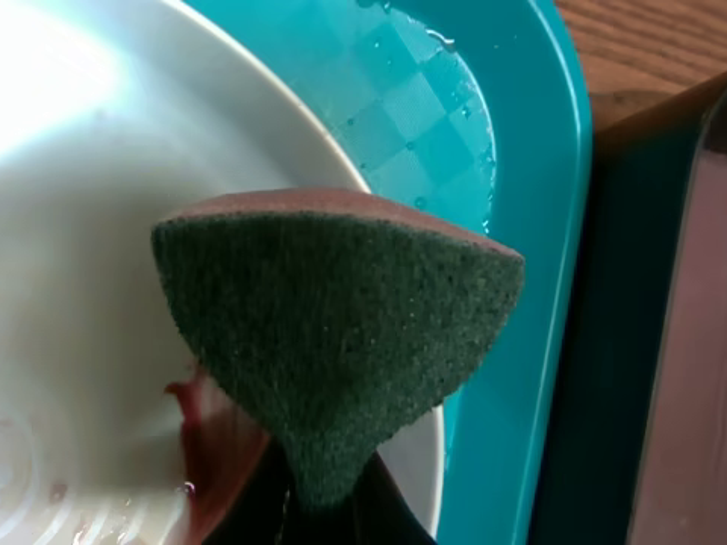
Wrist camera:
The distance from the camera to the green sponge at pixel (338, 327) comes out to 0.07 m.
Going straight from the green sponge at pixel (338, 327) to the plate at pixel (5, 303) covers 0.07 m.
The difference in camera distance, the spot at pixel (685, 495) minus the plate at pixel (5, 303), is 0.06 m.
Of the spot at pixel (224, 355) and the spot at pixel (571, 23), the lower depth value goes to the spot at pixel (224, 355).
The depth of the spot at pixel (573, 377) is 0.11 m.
